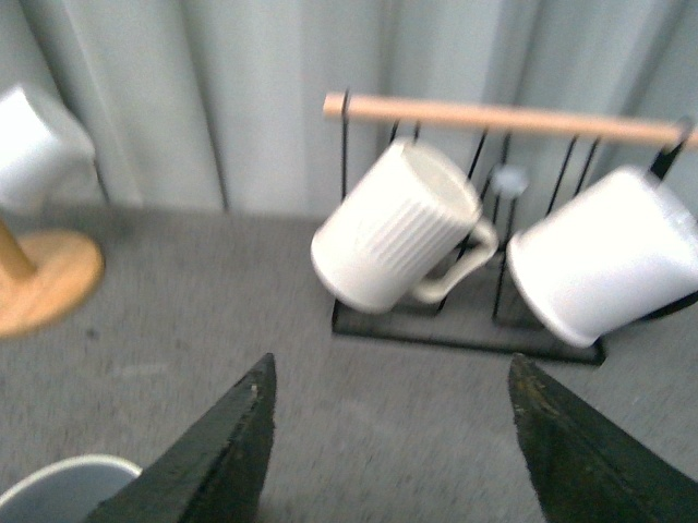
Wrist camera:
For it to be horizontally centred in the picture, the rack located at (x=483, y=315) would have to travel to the left.
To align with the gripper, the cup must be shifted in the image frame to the left.
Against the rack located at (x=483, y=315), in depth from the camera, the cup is closer.
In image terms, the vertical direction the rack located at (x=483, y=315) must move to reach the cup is up.
